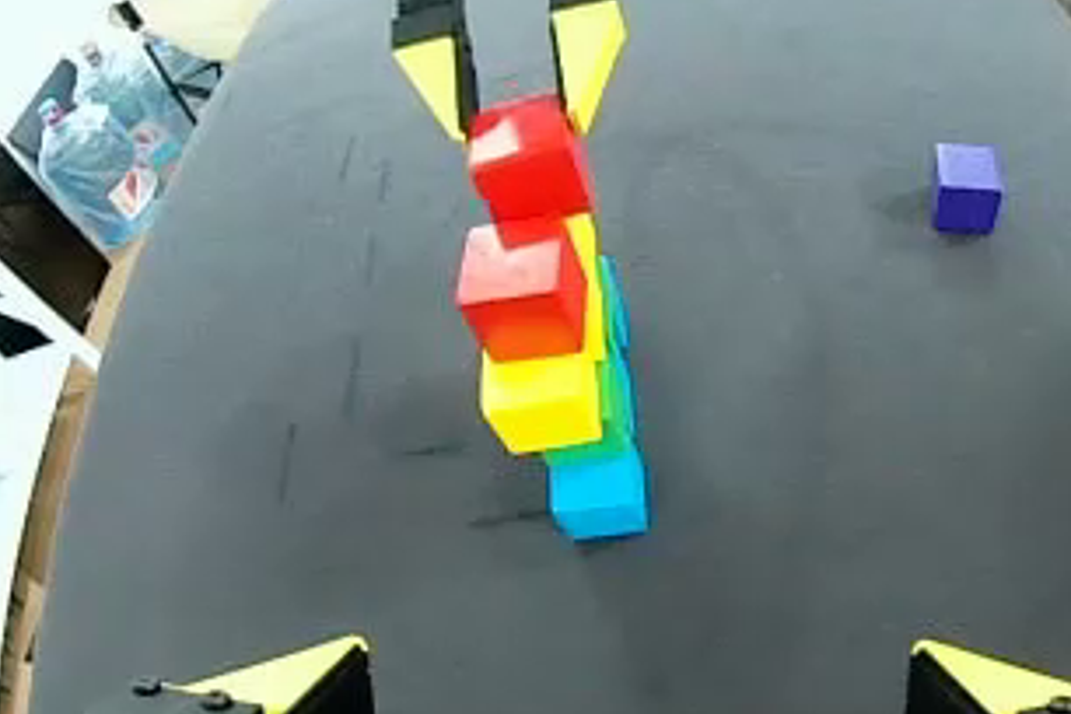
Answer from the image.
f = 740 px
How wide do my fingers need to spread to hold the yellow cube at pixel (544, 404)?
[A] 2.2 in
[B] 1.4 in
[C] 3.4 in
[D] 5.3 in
[B]
